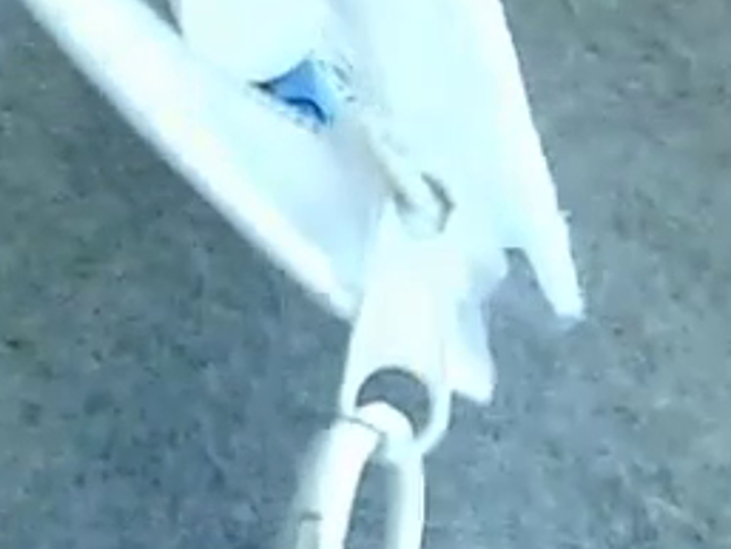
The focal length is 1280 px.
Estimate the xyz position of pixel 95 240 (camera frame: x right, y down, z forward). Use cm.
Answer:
(-5.7, -0.7, 27.4)

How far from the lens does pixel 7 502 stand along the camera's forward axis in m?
0.23

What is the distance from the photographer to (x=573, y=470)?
0.26m

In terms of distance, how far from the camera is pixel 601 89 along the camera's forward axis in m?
0.34

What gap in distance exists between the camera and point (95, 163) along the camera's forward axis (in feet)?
0.94

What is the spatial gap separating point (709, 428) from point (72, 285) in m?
0.14

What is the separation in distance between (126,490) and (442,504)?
0.202 feet

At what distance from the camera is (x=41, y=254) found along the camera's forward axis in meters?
0.27

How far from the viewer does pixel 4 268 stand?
265 millimetres

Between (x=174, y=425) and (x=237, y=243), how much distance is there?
4.9cm

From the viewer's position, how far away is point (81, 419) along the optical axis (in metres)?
0.25

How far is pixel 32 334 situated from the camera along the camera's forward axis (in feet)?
0.84

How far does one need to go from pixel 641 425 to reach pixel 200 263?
0.331 feet

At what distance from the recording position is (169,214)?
0.928ft

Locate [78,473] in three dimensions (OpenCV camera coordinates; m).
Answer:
(-0.054, 0.037, 0.239)

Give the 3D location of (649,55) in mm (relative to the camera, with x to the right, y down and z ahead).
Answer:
(77, -59, 354)

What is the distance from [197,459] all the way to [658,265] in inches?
4.88
